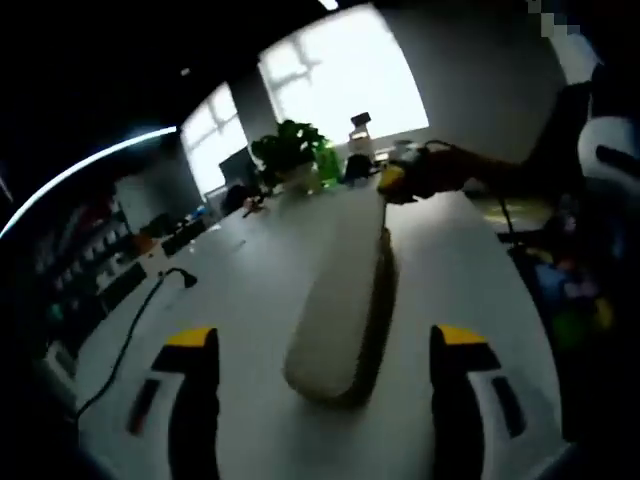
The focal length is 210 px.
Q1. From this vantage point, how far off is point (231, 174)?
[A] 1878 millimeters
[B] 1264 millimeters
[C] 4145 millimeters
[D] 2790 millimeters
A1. D

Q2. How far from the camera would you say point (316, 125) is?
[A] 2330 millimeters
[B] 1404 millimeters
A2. A

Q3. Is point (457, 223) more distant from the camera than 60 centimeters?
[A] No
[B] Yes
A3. A

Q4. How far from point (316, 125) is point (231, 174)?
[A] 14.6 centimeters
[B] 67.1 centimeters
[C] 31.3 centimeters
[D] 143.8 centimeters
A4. D

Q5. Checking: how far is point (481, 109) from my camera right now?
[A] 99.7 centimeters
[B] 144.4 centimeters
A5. B

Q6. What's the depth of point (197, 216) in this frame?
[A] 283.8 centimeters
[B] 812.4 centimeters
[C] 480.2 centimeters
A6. A

